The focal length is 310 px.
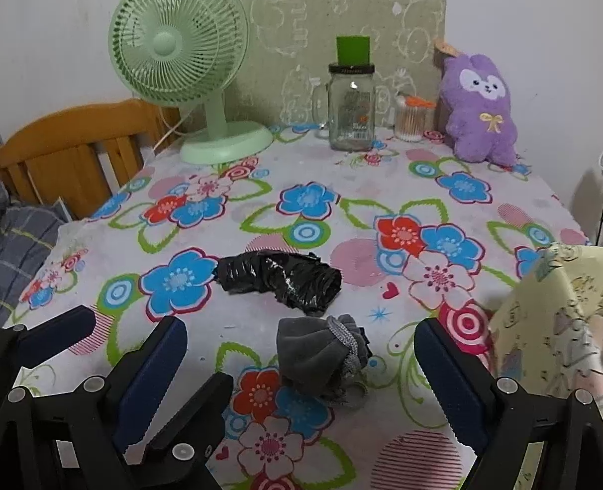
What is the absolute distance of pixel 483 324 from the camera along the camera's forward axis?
21.3 centimetres

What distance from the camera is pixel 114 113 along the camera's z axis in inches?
22.76

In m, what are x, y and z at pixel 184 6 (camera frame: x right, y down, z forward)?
(-0.148, -0.300, 0.279)

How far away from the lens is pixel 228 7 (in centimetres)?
29.6

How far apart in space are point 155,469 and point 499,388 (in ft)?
0.32

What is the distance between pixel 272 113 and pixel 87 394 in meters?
0.61

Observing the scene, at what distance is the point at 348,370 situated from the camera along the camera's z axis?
0.17 m

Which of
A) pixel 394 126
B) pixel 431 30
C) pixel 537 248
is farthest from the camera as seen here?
pixel 394 126

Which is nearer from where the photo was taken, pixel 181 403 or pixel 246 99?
pixel 181 403

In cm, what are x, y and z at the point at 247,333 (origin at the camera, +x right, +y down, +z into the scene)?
(-4.2, 6.9, 22.8)

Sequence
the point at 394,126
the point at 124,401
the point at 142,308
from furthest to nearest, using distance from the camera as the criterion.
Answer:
the point at 394,126 > the point at 142,308 > the point at 124,401

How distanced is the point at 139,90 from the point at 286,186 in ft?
0.90

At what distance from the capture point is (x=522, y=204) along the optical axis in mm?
338

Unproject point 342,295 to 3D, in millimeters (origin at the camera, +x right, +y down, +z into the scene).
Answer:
(34, 42, 252)

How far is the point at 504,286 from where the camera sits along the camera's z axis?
239 mm

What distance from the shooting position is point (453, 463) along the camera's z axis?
0.14 m

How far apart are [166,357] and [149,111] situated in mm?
637

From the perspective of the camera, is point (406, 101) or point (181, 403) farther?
point (406, 101)

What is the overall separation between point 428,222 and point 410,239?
0.04m

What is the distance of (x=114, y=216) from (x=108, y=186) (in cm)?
49.7

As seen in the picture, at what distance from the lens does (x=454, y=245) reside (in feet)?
0.94

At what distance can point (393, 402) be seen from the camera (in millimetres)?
177

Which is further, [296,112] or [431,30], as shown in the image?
[296,112]
